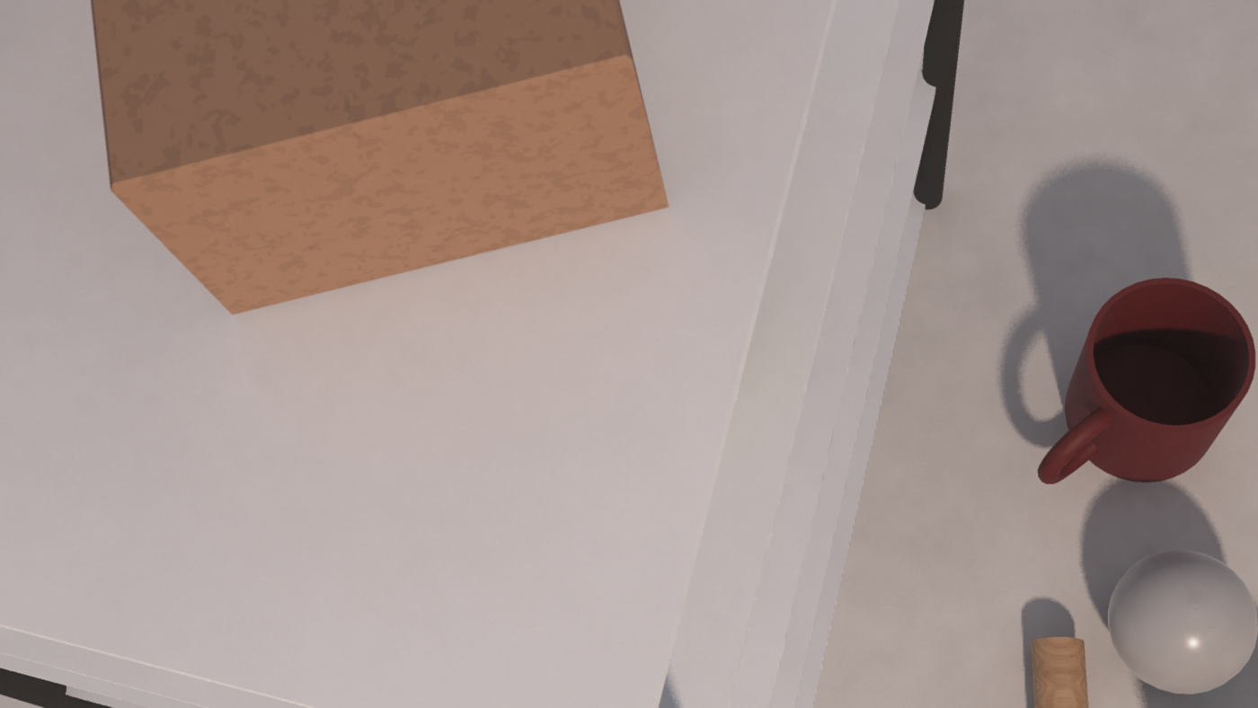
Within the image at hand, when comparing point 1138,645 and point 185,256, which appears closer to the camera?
point 185,256

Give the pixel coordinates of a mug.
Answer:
(1156, 377)

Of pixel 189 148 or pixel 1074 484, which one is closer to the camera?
pixel 189 148

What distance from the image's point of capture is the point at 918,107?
774 mm

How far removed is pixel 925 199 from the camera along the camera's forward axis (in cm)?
89.3

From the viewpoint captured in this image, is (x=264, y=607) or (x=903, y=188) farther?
(x=903, y=188)

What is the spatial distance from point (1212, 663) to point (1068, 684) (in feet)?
0.221

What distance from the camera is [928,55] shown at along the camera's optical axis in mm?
754

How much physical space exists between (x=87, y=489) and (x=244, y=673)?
52 mm

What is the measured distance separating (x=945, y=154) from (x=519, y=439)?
562mm

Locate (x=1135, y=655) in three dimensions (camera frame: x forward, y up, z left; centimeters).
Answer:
(76.6, -13.8, -23.2)

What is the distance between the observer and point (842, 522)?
845mm

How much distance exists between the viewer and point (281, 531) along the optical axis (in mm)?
330

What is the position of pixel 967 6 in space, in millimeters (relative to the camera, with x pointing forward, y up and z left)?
(942, 196, -191)

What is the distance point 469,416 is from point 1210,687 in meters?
0.543

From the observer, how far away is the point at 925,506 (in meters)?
0.849

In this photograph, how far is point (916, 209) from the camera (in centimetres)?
89.7

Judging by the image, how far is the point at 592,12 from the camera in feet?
0.947
